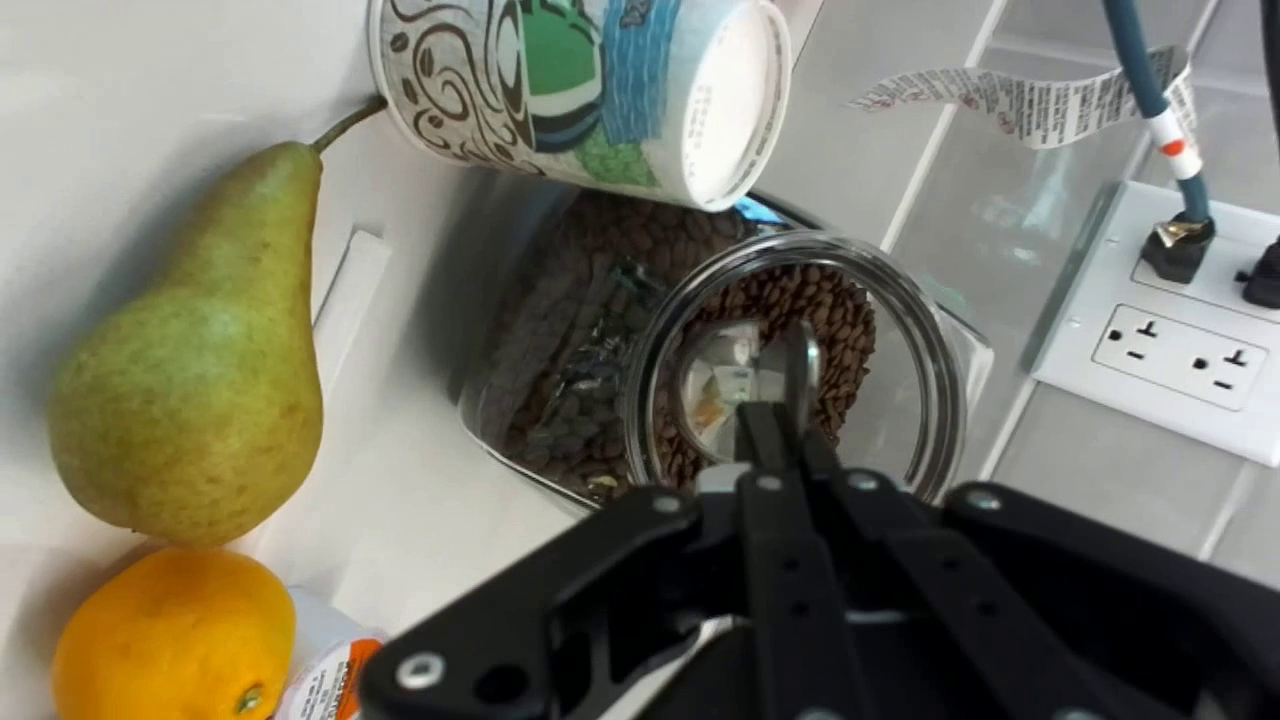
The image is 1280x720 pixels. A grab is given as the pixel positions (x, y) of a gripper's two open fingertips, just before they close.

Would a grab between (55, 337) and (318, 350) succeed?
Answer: Yes

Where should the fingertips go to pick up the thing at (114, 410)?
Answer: [[33, 320], [326, 406]]

